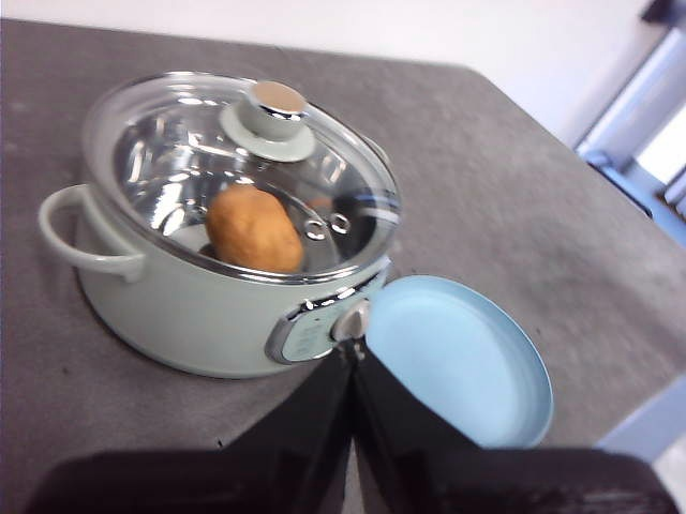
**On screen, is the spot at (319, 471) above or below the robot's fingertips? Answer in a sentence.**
The spot at (319, 471) appears below the robot's fingertips in the 2D image.

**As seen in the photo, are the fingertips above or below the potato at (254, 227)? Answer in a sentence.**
The fingertips appear below the potato at (254, 227) in the photo.

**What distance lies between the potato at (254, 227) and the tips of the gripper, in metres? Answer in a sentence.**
The gap from the gripper tips to the potato at (254, 227) is around 0.254 metres.

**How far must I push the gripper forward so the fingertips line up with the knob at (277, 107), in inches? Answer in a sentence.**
Moving straight along its axis, the tool tip reaches the level of the knob at (277, 107) after 9.1 inches.

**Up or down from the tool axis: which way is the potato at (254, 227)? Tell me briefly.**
It's down in the gripper's frame.

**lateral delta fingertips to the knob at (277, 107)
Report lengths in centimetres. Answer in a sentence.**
Relative to the jaws, the side-to-side position of the knob at (277, 107) is 5.0 centimetres to the left.

